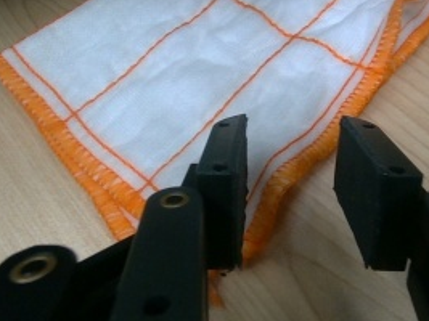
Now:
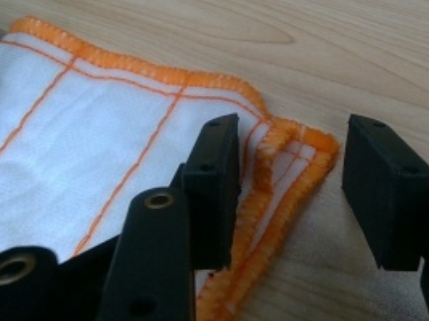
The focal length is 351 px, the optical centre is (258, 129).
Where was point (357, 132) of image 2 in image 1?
on the gripper
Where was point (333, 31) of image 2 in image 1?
out of view
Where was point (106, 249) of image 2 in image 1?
on the gripper
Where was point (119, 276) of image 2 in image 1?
on the gripper
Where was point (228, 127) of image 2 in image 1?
on the gripper
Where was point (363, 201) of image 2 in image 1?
on the gripper
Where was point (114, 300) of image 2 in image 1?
on the gripper
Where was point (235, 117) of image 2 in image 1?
on the gripper
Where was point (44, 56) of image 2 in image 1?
out of view
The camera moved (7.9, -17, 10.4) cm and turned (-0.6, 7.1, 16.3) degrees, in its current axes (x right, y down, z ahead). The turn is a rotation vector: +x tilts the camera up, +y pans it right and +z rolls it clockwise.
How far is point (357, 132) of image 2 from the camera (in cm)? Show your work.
In image 1: it moves with the camera, so can't triangulate
Depth ≈ 8.6 cm
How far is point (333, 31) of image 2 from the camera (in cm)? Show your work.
In image 1: out of view, so can't triangulate
Depth ≈ 14.3 cm
